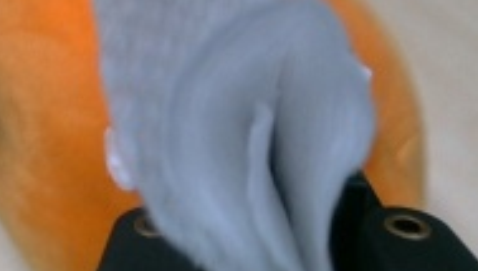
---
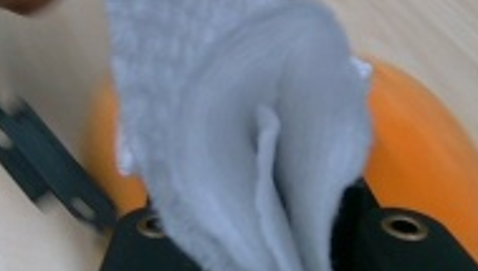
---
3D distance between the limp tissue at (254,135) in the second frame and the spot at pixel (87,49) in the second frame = 0.233m
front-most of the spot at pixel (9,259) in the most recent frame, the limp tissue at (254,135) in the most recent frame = the limp tissue at (254,135) in the most recent frame
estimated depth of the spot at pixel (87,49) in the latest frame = 0.291m
